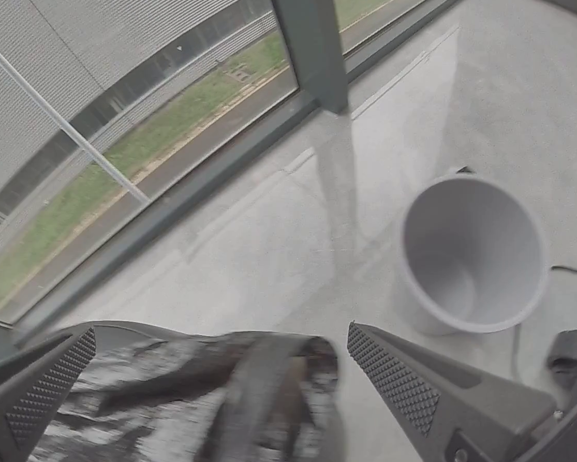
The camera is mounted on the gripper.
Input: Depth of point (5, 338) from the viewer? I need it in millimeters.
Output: 606 mm
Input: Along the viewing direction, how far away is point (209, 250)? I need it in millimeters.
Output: 692 mm
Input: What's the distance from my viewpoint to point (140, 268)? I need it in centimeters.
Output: 70.3 cm
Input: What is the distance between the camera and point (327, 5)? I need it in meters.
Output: 0.542 m
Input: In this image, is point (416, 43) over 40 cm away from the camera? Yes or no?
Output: yes
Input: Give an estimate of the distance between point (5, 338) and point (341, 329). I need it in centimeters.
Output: 114.1 cm
